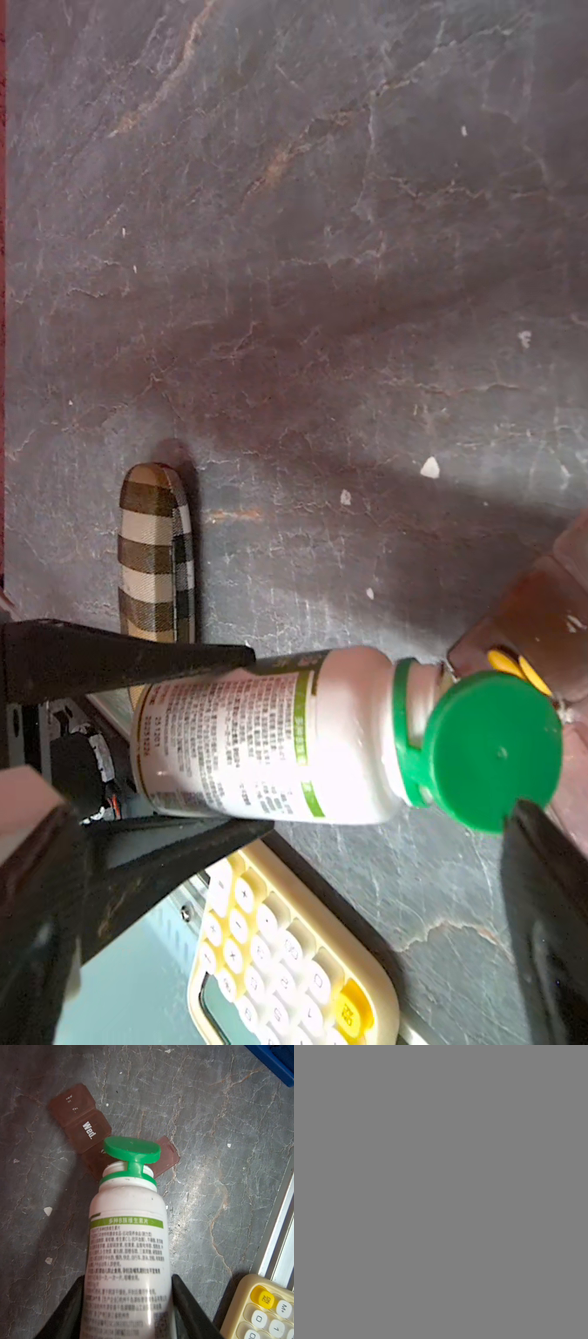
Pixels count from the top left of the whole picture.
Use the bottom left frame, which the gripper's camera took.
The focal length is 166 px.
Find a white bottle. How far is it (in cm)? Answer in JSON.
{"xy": [127, 1239], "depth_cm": 7.9}
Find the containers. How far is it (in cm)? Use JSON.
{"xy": [88, 1129], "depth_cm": 16.1}
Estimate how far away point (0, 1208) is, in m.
0.172
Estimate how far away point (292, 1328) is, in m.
0.163
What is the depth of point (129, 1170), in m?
0.101
